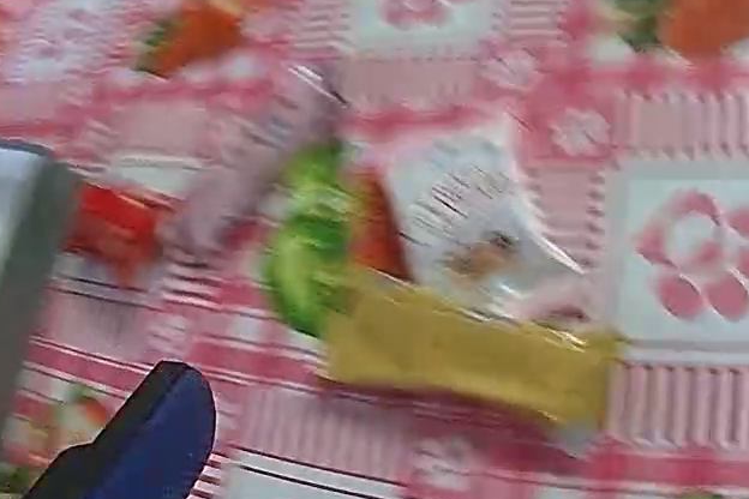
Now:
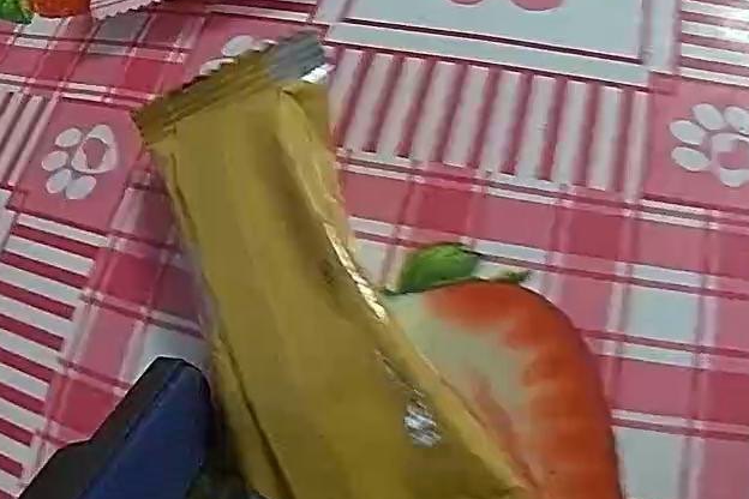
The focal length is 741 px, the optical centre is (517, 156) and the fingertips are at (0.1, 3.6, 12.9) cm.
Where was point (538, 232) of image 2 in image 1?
out of view
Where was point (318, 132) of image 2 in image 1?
[611, 429]
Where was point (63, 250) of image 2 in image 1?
out of view
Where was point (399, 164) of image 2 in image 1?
[665, 446]
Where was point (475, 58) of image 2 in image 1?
[699, 362]
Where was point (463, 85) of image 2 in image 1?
[696, 385]
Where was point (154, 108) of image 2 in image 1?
[490, 419]
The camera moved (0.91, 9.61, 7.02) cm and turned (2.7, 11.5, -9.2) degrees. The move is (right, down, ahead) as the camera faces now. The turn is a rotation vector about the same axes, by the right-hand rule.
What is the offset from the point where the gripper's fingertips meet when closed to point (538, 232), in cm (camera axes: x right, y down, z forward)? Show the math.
Match in image 1: out of view, so can't triangulate
Depth ≈ 12.5 cm
Right of the camera = (x - centre x) * depth / focal length = (538 - 517) * 12.5 / 741 = 0.4 cm
Down from the camera = (y - centre y) * depth / focal length = (232 - 156) * 12.5 / 741 = 1.3 cm
From the fingertips = (right, down, depth) - fingertips = (0.4, 1.3, 12.5) - (0.1, 3.6, 12.9) = (0.3, -2.3, -0.4) cm
Is that point where the fingertips would close? no
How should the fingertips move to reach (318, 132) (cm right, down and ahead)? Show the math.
Match in image 1: (611, 429)
Lens distortion: too large to triangulate
Depth ≈ 12.4 cm
Right of the camera = (x - centre x) * depth / focal length = (318 - 517) * 12.4 / 741 = -3.3 cm
Down from the camera = (y - centre y) * depth / focal length = (132 - 156) * 12.4 / 741 = -0.4 cm
From the fingertips = (right, down, depth) - fingertips = (-3.3, -0.4, 12.4) - (0.1, 3.6, 12.9) = (-3.4, -4.0, -0.5) cm
Is that point where the fingertips would close? no
